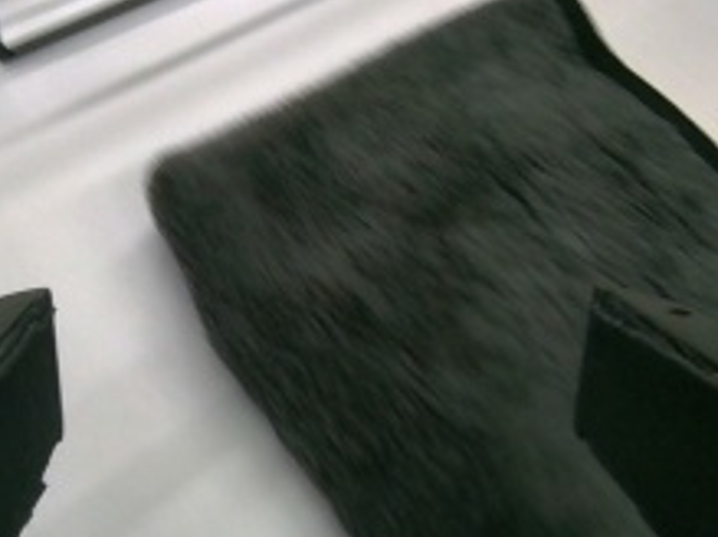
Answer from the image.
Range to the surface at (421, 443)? Roughly 14.2 cm.
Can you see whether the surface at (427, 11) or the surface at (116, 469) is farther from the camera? The surface at (427, 11).
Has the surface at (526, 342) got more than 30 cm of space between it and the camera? No.
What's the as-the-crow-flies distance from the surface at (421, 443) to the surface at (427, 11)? Roughly 15.5 cm.
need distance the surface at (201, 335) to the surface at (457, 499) Roughly 6.7 cm.
